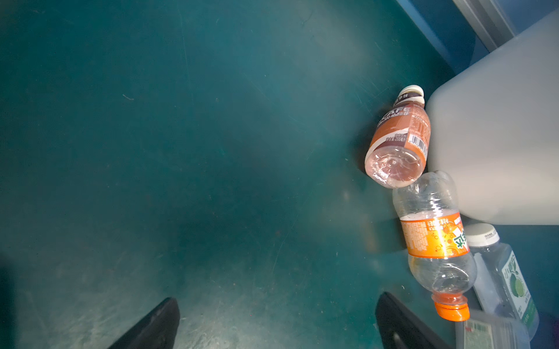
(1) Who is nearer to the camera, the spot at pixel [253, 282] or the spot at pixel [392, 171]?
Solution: The spot at pixel [253, 282]
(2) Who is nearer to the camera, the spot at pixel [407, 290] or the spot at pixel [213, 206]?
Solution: The spot at pixel [213, 206]
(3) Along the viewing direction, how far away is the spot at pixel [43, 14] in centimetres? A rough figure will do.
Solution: 14 cm
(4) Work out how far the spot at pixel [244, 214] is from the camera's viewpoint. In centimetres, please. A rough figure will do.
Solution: 17 cm
